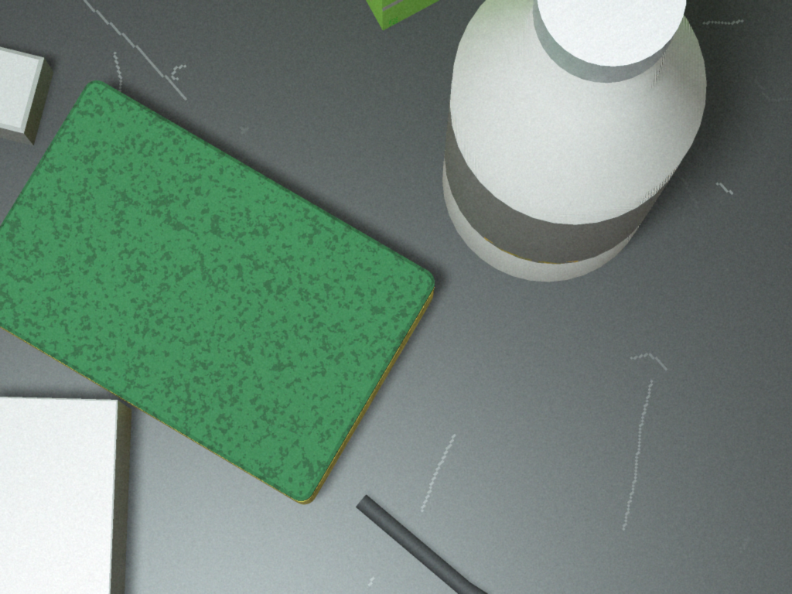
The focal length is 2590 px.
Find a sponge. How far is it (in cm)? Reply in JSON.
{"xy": [204, 291], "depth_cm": 71.3}
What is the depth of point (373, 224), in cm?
74.7
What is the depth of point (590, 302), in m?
0.744
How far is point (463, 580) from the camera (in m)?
0.731
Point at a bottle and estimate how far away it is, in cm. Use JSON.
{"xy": [567, 128], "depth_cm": 57.5}
